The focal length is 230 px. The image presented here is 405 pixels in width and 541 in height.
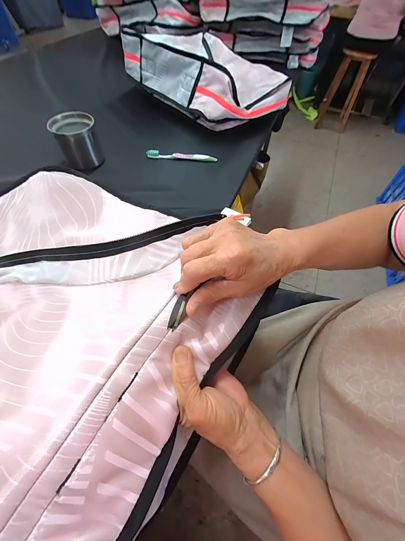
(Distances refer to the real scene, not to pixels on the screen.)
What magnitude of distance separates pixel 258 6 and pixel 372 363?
1411mm

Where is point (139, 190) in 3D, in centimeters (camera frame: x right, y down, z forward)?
(-14.5, -18.6, 52.7)

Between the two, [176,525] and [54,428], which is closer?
[54,428]

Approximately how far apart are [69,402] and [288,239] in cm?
26.0

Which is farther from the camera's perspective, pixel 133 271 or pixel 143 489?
pixel 133 271

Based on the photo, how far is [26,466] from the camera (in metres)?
0.166

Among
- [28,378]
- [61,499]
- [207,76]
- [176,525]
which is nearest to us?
[61,499]

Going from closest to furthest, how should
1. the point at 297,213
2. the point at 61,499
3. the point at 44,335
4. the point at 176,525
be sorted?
the point at 61,499, the point at 44,335, the point at 176,525, the point at 297,213

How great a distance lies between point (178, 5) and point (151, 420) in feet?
4.973

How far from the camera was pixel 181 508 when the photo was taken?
30.41 inches

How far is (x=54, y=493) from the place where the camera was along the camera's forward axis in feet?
0.552

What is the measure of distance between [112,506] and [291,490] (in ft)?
0.539

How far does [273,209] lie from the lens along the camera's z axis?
1610mm

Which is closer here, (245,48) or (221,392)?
(221,392)

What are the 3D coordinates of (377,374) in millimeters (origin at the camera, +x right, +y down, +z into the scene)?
(158, 94, 206)

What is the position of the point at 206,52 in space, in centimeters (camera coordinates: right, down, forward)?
(1.6, -76.2, 79.8)

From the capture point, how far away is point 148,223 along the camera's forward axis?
357mm

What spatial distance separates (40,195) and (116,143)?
0.460 meters

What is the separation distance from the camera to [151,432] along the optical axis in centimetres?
20.1

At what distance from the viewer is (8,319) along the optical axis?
27.4 cm

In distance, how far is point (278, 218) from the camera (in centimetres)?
159.9

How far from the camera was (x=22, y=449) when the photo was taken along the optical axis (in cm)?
17.2

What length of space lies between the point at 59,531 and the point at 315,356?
336 millimetres
